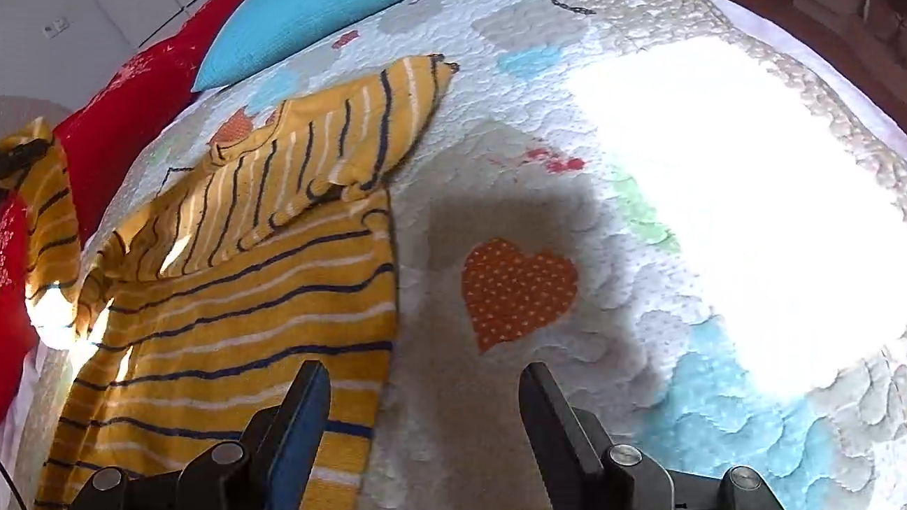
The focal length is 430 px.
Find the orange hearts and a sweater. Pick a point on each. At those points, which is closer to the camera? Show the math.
Orange hearts: pixel (514, 294), depth ~ 19.2 cm
Sweater: pixel (235, 336), depth ~ 24.6 cm
Comparison: 19.2 < 24.6
Closer: orange hearts
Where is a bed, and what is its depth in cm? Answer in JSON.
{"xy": [744, 336], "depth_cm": 13.2}
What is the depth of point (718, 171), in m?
0.18
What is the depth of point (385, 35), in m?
0.47
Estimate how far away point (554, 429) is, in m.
0.09
